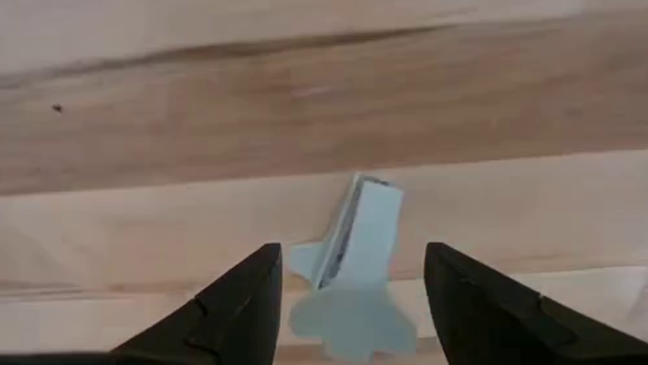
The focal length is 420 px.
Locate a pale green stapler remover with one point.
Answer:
(351, 284)

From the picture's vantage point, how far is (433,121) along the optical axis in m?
0.14

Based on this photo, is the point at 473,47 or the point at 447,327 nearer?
the point at 447,327

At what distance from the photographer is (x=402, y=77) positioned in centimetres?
13.3

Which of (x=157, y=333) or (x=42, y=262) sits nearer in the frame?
(x=157, y=333)

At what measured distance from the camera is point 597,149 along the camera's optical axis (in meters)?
0.15

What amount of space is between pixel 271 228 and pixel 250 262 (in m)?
0.08

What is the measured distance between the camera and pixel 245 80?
0.436 feet

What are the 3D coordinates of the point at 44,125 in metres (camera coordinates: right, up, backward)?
(-0.095, 0.019, -0.141)

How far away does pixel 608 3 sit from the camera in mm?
122

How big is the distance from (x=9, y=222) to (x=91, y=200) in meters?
0.04

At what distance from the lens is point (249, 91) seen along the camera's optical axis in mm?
135

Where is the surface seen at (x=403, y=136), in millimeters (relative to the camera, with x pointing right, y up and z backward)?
(27, 16, -144)

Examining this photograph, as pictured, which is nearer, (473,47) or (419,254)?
(473,47)

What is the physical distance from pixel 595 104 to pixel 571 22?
30mm

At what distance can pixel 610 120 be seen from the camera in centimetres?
14.2

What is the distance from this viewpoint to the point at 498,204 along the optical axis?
0.523 ft

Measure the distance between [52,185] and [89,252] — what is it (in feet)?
0.11
